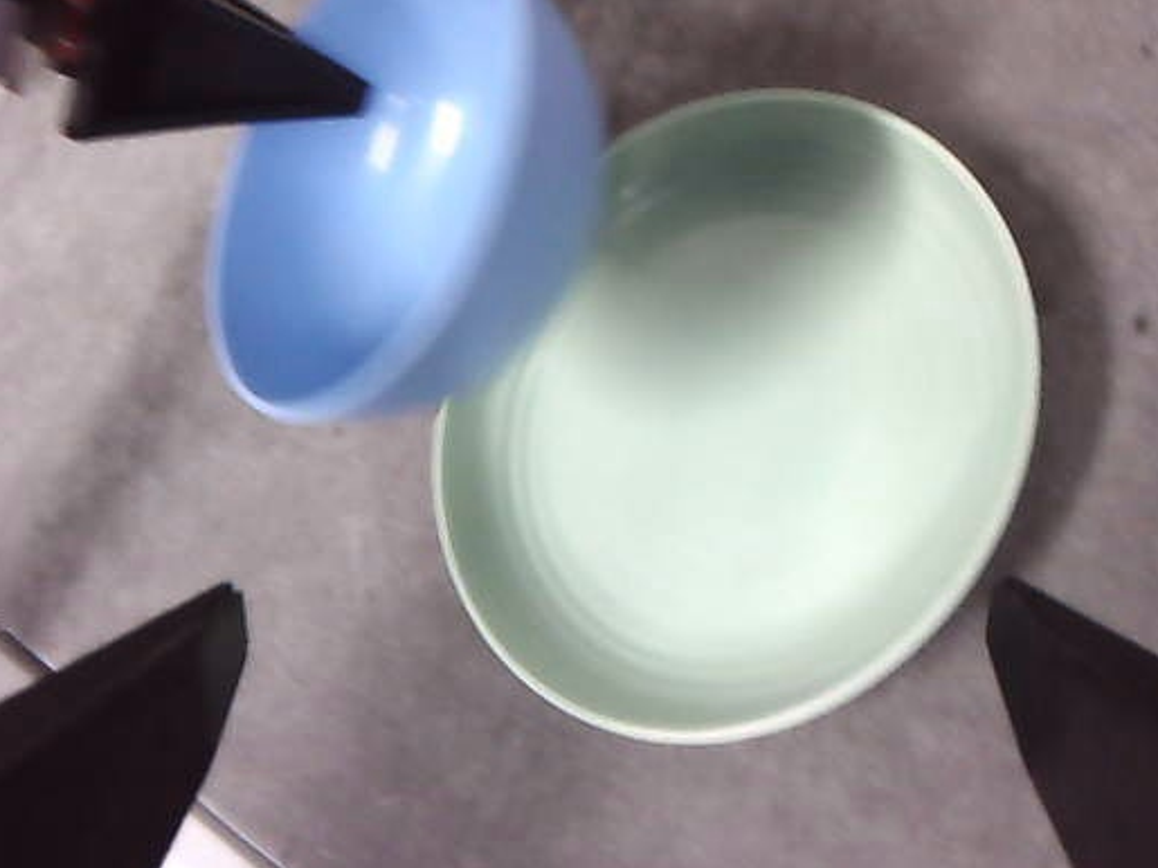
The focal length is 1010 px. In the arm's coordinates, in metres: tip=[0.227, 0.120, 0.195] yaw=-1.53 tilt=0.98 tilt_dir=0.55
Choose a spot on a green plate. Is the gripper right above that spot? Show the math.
Green plate: at (736, 486)
Where the gripper would land: (1021, 739)
Gap right in the image ≈ -0.070 m
Gap up in the image ≈ 0.075 m
Image right, in the arm's axes = (cos(yaw), sin(yaw)) = (cos(-1.53), sin(-1.53)) = (0.041, -0.999)
Image up, in the arm's axes = (-sin(yaw), cos(yaw)) = (0.999, 0.041)
Move = gap right · image right + gap up · image up = -0.070 · (0.041, -0.999) + 0.075 · (0.999, 0.041) = (0.072, 0.073) m
Target = tip + move = (0.227, 0.120) + (0.072, 0.073) = (0.299, 0.193) m
Distance to move = √(0.072² + 0.073²) = 0.103 m
Lined up (within 0.02 m)? 0.103 ≥ 0.02, so no
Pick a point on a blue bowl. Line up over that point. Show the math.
Blue bowl: at (401, 239)
Where the gripper would land: (1021, 739)
Gap right in the image ≈ -0.168 m
Gap up in the image ≈ 0.168 m
Image right, in the arm's axes = (cos(yaw), sin(yaw)) = (cos(-1.53), sin(-1.53)) = (0.041, -0.999)
Image up, in the arm's axes = (-sin(yaw), cos(yaw)) = (0.999, 0.041)
Move = gap right · image right + gap up · image up = -0.168 · (0.041, -0.999) + 0.168 · (0.999, 0.041) = (0.161, 0.175) m
Target = tip + move = (0.227, 0.120) + (0.161, 0.175) = (0.388, 0.295) m
Distance to move = √(0.161² + 0.175²) = 0.238 m
Lined up before moving (within 0.02 m)? 0.238 ≥ 0.02, so no
